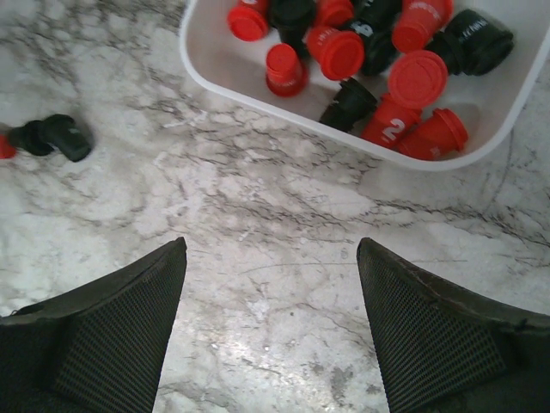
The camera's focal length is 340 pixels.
In which horizontal direction in the image should the gripper be moved to increase its clearance from the black coffee capsule at <487, 43>? Answer: left
Which lateral direction in the image, right or left, should the white basket at <226, 64> be shifted to align with the gripper? Answer: right
